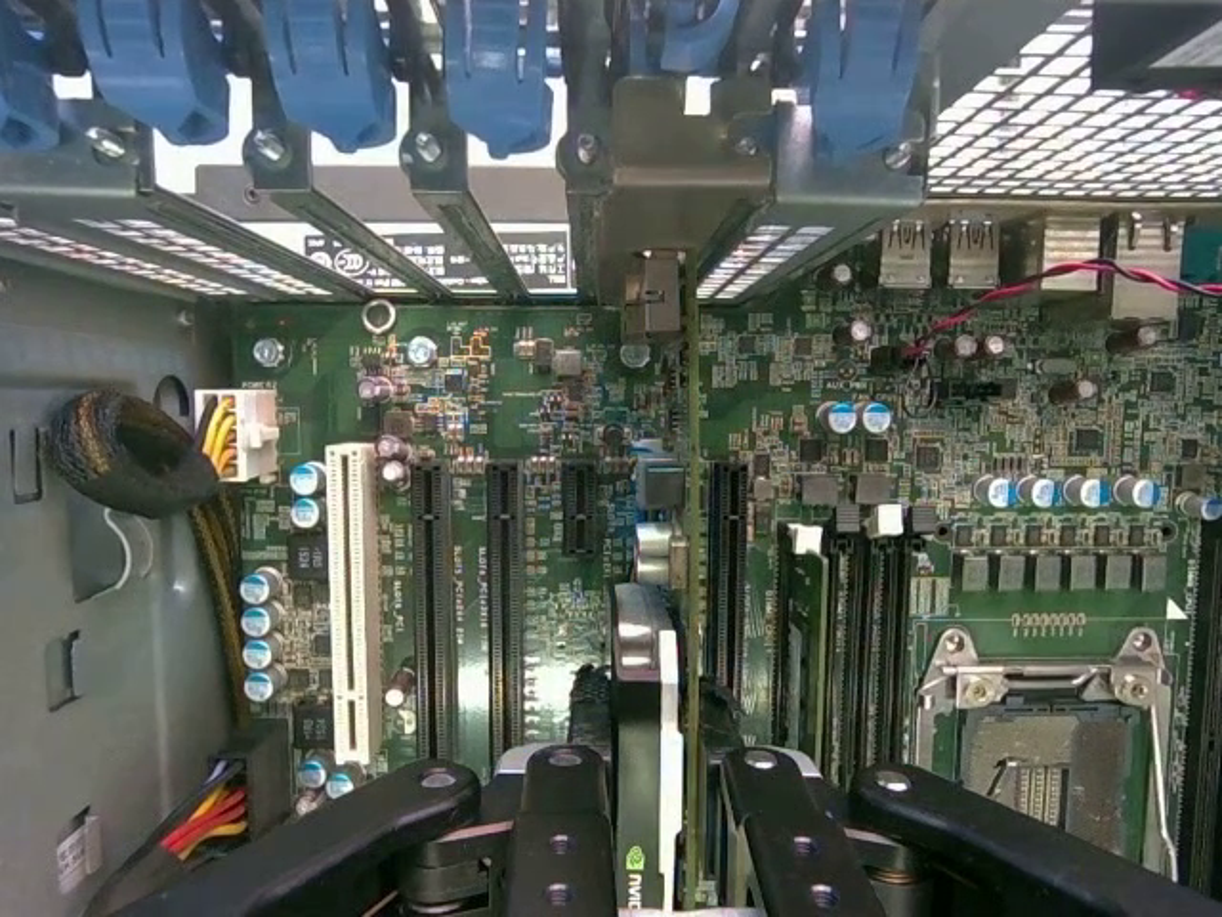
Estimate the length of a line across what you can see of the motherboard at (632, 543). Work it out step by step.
Physical size ≈ 27.5 cm
Edges: (244, 515), (1201, 585)
Size in pixels = √((1201 - 244)² + (585 - 515)²) = 960 px
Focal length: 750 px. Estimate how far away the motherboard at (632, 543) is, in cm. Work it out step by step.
Distance = focal length × physical size / size in pixels = 750 × 27.5 / 960 = 21.5 cm
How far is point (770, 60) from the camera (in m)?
0.095
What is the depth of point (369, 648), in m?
0.204
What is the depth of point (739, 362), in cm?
20.8
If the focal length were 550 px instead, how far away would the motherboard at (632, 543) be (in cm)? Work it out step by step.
Distance = focal length × physical size / size in pixels = 550 × 27.5 / 960 = 15.8 cm
